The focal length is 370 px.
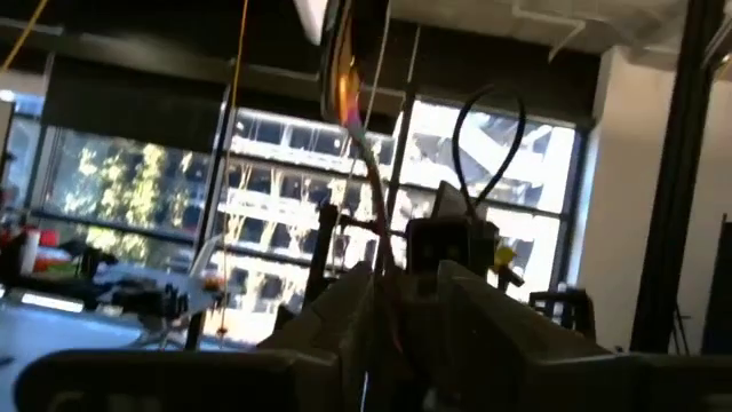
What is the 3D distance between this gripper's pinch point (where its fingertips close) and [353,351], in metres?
0.044

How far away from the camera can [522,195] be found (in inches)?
133.41

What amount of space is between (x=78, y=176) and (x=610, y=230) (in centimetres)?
469.4

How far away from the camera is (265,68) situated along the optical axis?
10.565 ft

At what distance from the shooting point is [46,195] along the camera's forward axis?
10.943ft

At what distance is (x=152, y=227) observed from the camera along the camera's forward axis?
11.151 feet

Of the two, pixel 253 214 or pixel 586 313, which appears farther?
pixel 253 214

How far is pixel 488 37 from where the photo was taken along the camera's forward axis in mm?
3312

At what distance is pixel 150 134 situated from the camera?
133.28 inches

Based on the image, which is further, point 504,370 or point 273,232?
point 273,232

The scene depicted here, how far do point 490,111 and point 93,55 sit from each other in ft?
11.904

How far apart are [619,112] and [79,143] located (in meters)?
4.788

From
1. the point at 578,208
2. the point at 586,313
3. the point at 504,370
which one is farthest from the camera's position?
the point at 578,208

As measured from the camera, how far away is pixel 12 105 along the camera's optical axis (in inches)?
118.76

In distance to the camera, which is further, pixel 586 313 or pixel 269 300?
pixel 269 300

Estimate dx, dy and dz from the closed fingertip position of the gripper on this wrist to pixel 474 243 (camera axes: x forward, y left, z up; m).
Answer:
(0.160, -0.066, -0.005)

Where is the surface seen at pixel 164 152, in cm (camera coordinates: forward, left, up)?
(341.9, 190.9, 53.0)

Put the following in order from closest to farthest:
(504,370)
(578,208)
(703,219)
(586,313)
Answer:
(504,370)
(586,313)
(703,219)
(578,208)

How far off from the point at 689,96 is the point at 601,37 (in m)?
3.176

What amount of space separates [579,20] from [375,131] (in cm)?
185.1

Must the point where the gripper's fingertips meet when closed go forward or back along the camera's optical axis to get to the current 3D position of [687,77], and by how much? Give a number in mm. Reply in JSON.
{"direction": "forward", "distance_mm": 421}

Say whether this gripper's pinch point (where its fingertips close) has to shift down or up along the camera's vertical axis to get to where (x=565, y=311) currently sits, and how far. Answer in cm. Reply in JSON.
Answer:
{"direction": "down", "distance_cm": 4.6}

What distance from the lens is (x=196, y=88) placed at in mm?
3403

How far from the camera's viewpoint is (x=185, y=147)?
3.385 meters

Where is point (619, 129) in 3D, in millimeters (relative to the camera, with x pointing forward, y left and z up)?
(3033, -2067, 661)

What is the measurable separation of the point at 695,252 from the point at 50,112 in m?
5.513

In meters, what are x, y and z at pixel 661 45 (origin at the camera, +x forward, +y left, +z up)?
(2.962, -2.364, 1.331)
